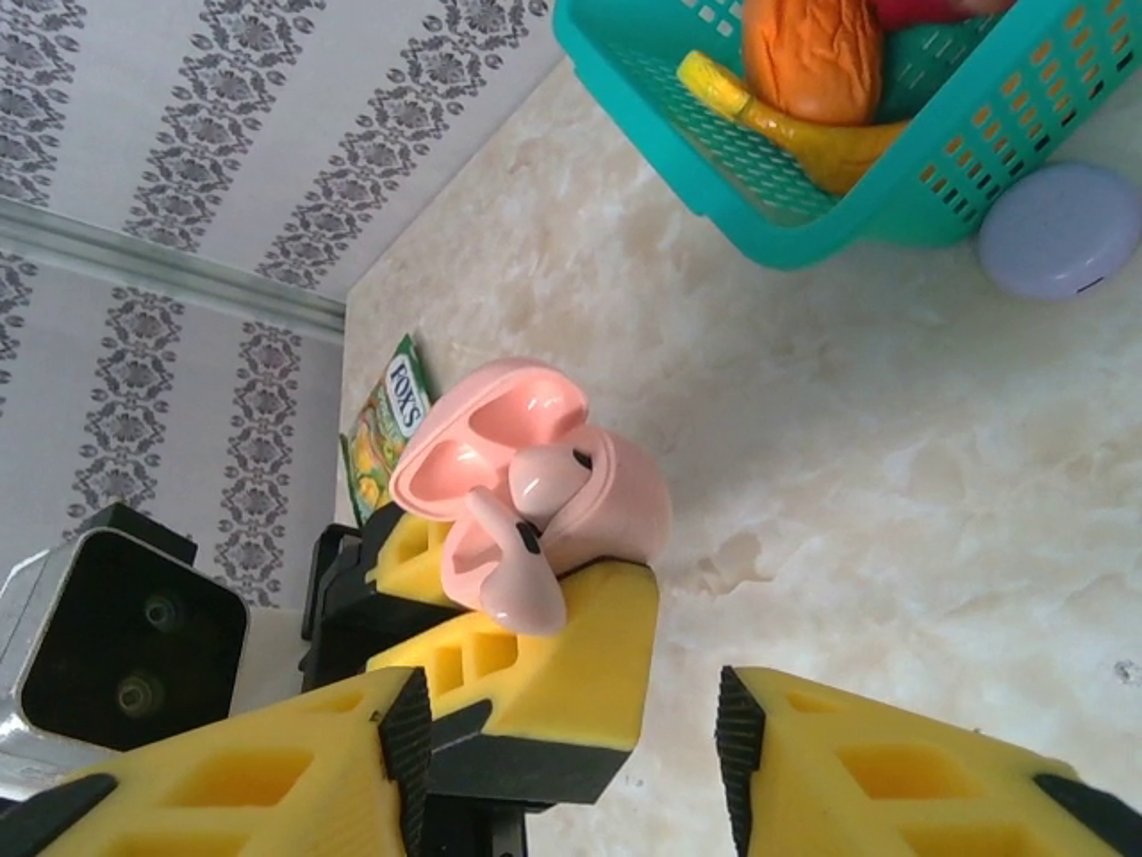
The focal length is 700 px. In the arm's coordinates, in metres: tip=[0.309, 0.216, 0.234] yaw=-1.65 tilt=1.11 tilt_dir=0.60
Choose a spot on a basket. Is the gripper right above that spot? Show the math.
Basket: pixel (714, 161)
Going straight down, the gripper lands at: (1110, 676)
Gap right in the image: about -0.062 m
Gap up in the image: about 0.188 m
Image right, in the arm's axes = (cos(yaw), sin(yaw)) = (cos(-1.65), sin(-1.65)) = (-0.079, -0.997)
Image up, in the arm's axes = (-sin(yaw), cos(yaw)) = (0.997, -0.079)
Move = gap right * image right + gap up * image up = -0.062 * (-0.079, -0.997) + 0.188 * (0.997, -0.079) = (0.192, 0.047) m
Goal = tip + move = (0.309, 0.216) + (0.192, 0.047) = (0.501, 0.263) m
Distance to move = sqrt(0.192^2 + 0.047^2) = 0.198 m
Lined up (within 0.02 m)? 0.198 >= 0.02, so no
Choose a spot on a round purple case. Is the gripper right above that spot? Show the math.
Round purple case: pixel (1062, 229)
Going straight down, the gripper lands at: (1110, 676)
Gap right in the image: about 0.022 m (measured in the arm's xy plane; from this camera angle, the point appears left of the landing spot)
Gap up in the image: about 0.147 m
Image right, in the arm's axes = (cos(yaw), sin(yaw)) = (cos(-1.65), sin(-1.65)) = (-0.079, -0.997)
Image up, in the arm's axes = (-sin(yaw), cos(yaw)) = (0.997, -0.079)
Move = gap right * image right + gap up * image up = 0.022 * (-0.079, -0.997) + 0.147 * (0.997, -0.079) = (0.145, -0.034) m
Goal = tip + move = (0.309, 0.216) + (0.145, -0.034) = (0.454, 0.182) m
Distance to move = sqrt(0.145^2 + (-0.034)^2) = 0.149 m
Lined up (within 0.02 m)? 0.149 >= 0.02, so no
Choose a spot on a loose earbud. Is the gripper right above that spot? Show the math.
Loose earbud: pixel (509, 575)
Going straight down, the gripper lands at: (1110, 676)
Gap right in the image: about -0.022 m
Gap up in the image: about 0.018 m
Image right, in the arm's axes = (cos(yaw), sin(yaw)) = (cos(-1.65), sin(-1.65)) = (-0.079, -0.997)
Image up, in the arm's axes = (-sin(yaw), cos(yaw)) = (0.997, -0.079)
Move = gap right * image right + gap up * image up = -0.022 * (-0.079, -0.997) + 0.018 * (0.997, -0.079) = (0.020, 0.021) m
Goal = tip + move = (0.309, 0.216) + (0.020, 0.021) = (0.329, 0.237) m
Distance to move = sqrt(0.020^2 + 0.021^2) = 0.029 m
Lined up (within 0.02 m)? 0.029 >= 0.02, so no
